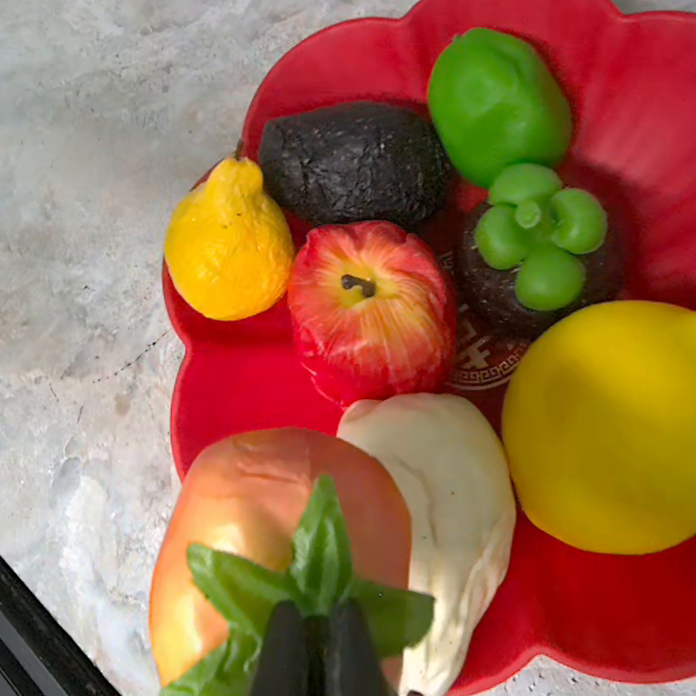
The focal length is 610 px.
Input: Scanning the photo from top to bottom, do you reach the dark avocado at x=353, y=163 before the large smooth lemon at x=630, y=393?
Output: yes
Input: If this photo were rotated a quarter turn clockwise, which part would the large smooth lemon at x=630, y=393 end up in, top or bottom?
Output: bottom
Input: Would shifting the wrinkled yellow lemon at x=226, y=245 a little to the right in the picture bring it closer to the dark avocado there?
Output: yes
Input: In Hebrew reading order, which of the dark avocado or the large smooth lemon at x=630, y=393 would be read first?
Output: the large smooth lemon
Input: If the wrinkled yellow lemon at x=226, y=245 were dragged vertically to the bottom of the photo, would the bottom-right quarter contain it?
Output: no
